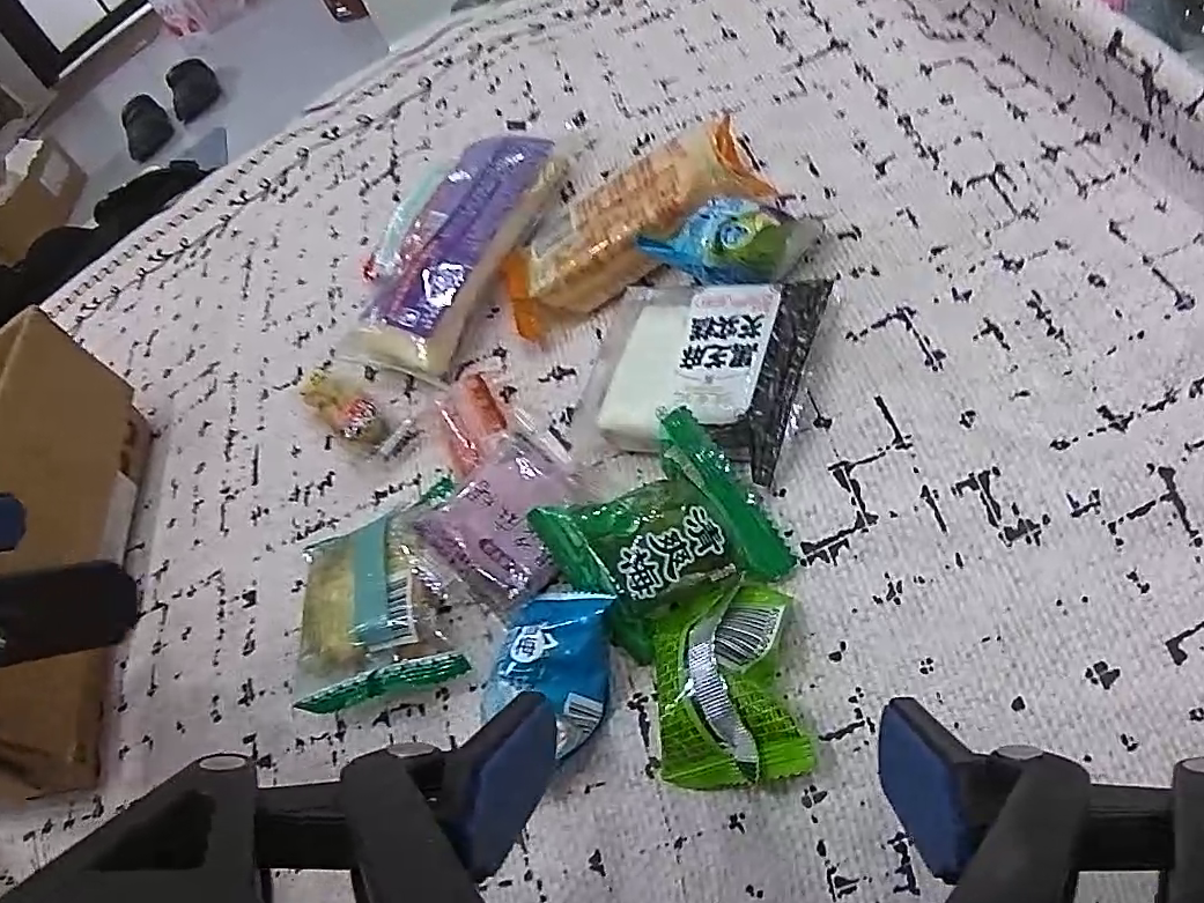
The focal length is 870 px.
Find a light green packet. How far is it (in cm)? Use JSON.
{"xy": [728, 688], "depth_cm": 20.5}
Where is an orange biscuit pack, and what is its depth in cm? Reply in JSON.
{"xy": [633, 217], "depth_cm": 28.8}
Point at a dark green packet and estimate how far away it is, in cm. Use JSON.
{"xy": [656, 547], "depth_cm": 22.4}
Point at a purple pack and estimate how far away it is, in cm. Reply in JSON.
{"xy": [462, 248], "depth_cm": 31.1}
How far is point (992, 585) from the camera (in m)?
0.223
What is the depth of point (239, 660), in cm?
28.0
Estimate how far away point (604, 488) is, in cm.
27.7
